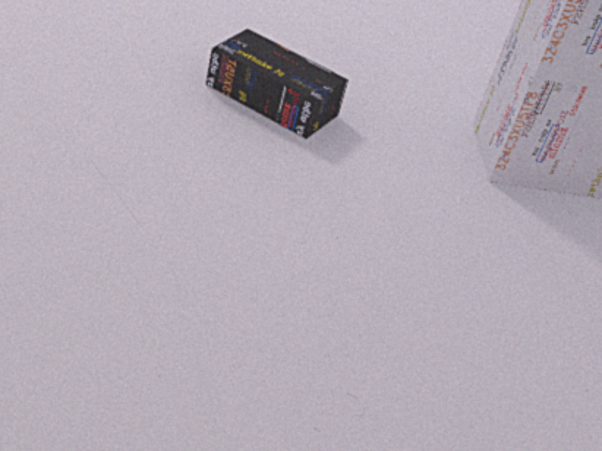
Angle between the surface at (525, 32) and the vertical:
0°
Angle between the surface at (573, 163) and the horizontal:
90°
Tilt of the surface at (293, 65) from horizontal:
0°
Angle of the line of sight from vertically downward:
52°
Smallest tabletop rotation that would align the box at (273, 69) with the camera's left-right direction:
33°
